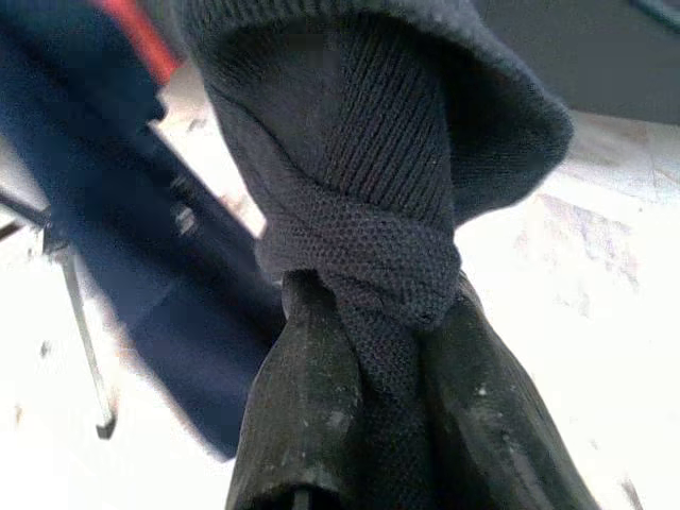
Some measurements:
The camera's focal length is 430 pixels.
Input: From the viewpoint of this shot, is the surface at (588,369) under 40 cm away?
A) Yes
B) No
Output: B)
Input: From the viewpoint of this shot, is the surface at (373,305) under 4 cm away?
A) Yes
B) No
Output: B)
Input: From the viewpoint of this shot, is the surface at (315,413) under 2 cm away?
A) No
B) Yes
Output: A)
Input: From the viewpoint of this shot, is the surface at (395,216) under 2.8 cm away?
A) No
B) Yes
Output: A)
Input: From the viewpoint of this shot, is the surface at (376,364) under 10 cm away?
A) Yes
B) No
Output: A)
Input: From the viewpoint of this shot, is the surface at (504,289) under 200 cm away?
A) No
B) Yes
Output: B)
